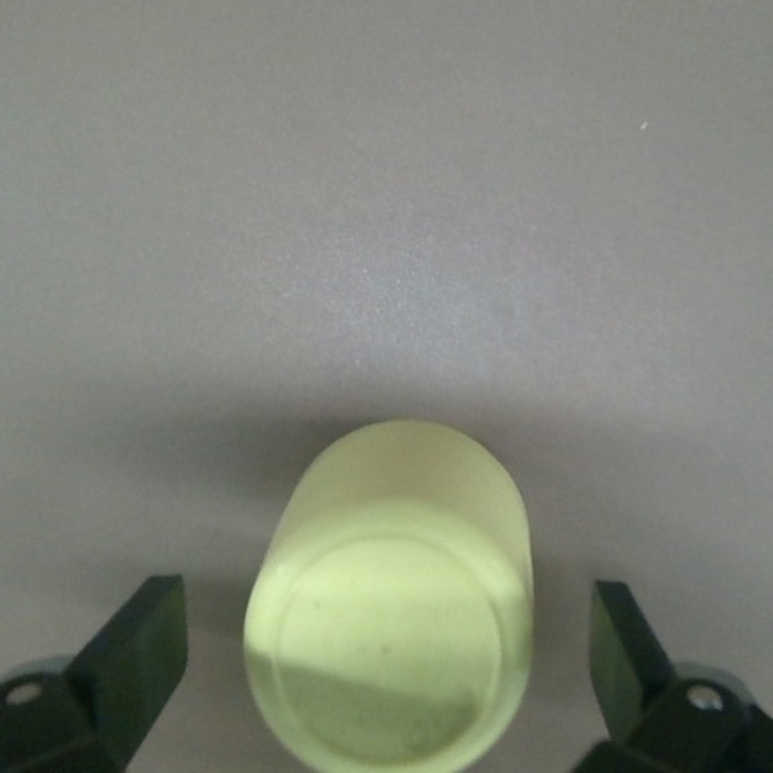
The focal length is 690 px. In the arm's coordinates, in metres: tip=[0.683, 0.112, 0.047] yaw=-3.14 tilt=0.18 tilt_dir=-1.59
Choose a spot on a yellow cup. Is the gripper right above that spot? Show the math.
Yellow cup: at (402, 593)
Spot straight below the gripper: (394, 598)
Offset right in the picture: about 0.004 m
Offset up in the picture: about 0.012 m
Picture right, in the arm's axes = (cos(yaw), sin(yaw)) = (cos(-3.14), sin(-3.14)) = (-1.000, -0.002)
Picture up, in the arm's axes = (-sin(yaw), cos(yaw)) = (0.002, -1.000)
Move = offset right * picture right + offset up * picture up = 0.004 * (-1.000, -0.002) + 0.012 * (0.002, -1.000) = (-0.004, -0.012) m
New position = tip + move = (0.683, 0.112) + (-0.004, -0.012) = (0.679, 0.100) m
Length of the move = sqrt((-0.004)^2 + (-0.012)^2) = 0.013 m
Lined up (within 0.02 m)? 0.013 < 0.02, so yes
